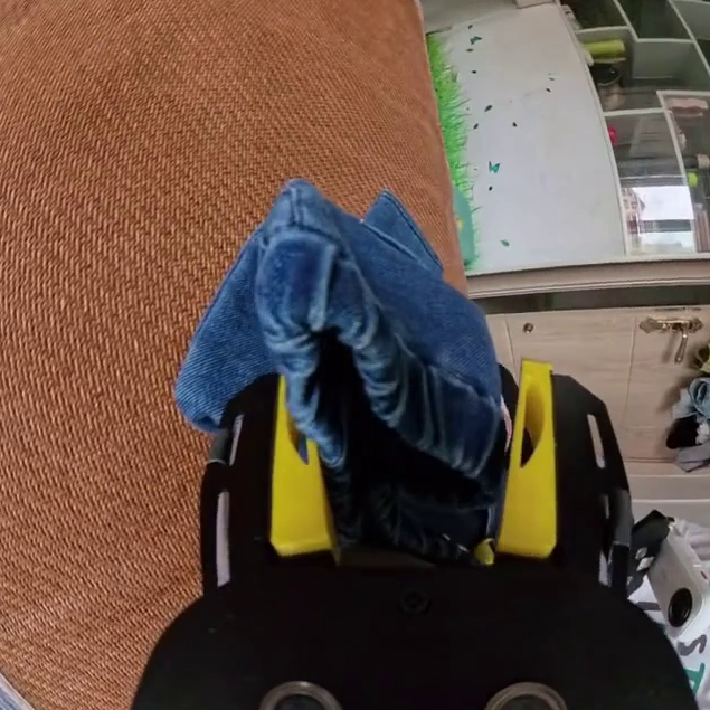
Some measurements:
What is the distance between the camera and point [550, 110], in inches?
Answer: 48.8
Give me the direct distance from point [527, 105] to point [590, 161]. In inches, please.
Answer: 20.1
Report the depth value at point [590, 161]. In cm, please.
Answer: 121.8
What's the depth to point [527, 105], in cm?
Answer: 131.0
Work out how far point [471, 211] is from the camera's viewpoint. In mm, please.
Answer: 1748
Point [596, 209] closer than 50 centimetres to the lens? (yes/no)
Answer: No
